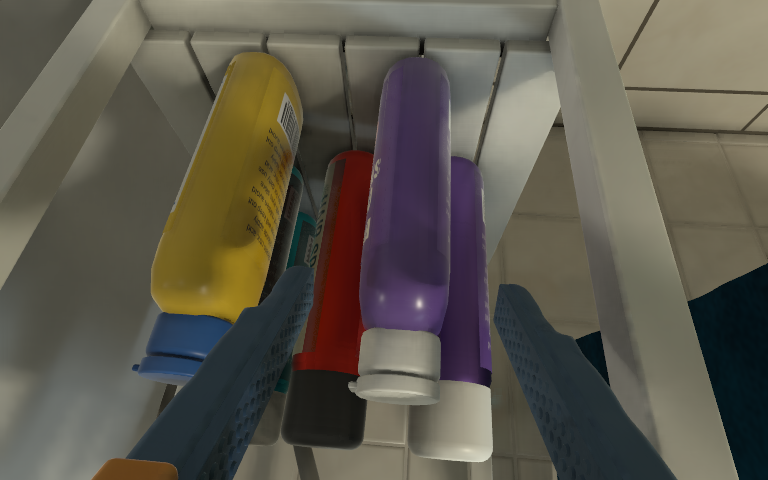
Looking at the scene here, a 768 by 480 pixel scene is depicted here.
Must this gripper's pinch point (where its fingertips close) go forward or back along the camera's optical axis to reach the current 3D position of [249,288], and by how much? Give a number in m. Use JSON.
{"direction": "forward", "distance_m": 0.042}

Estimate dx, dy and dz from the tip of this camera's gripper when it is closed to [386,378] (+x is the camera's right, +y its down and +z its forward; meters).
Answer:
(-0.007, 0.036, 0.004)

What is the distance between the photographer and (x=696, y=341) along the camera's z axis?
134 mm

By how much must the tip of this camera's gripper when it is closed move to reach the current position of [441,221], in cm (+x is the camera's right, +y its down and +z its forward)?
(1.9, -3.1, 2.8)

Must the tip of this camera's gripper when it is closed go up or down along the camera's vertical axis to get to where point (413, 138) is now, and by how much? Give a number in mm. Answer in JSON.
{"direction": "up", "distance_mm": 74}

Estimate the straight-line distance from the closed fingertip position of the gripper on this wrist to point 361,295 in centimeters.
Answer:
3.0

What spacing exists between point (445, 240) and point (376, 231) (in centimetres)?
3.3

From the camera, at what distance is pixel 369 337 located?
0.607 ft

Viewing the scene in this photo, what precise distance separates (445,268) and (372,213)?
45 mm

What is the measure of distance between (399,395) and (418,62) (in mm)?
182

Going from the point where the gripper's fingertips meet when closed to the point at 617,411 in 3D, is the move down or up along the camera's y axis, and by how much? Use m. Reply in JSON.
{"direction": "down", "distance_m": 0.018}

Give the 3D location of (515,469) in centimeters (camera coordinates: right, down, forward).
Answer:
(18.2, 31.8, 57.0)

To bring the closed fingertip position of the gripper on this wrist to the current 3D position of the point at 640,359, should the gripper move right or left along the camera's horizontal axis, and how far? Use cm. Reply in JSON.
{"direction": "right", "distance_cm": 7.4}

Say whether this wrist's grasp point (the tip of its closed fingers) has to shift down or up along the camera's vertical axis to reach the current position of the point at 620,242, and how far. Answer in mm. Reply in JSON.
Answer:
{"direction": "up", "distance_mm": 21}

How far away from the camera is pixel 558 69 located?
221 millimetres

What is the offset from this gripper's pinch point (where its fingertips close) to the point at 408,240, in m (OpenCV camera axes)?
(0.003, -0.022, 0.016)

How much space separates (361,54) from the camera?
0.817 feet

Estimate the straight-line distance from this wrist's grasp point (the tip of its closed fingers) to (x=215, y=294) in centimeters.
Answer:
8.7

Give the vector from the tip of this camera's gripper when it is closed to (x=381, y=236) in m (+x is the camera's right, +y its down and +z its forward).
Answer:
(-0.009, -0.024, 0.020)

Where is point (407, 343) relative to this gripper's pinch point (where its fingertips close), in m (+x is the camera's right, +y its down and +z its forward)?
(0.002, 0.023, 0.011)
